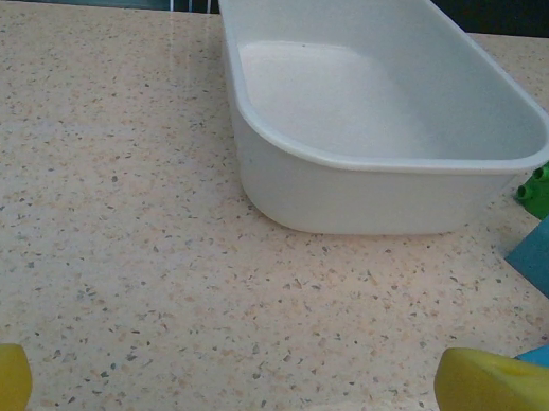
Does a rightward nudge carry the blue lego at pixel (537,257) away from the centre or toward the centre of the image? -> Away from the centre
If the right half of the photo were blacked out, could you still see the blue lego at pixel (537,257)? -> No
